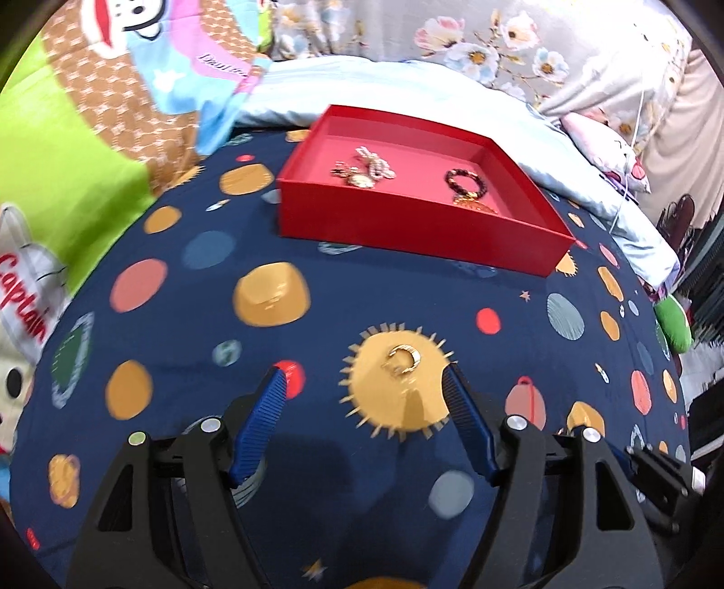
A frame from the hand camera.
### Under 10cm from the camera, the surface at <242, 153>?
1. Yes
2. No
2

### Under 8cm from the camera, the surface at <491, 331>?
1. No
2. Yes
1

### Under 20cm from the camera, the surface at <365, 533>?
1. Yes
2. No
1

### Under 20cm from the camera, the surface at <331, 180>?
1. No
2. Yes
1

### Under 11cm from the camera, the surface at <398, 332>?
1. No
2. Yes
1

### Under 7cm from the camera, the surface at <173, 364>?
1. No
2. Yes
1

